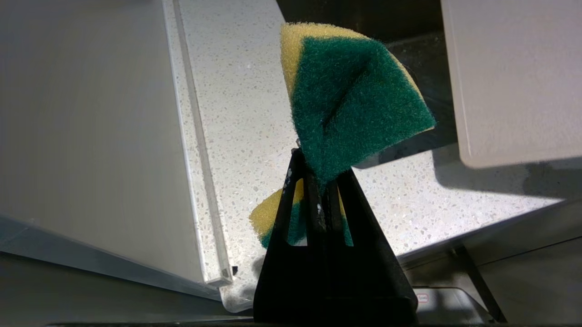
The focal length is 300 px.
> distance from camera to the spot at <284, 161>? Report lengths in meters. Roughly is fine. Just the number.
0.34
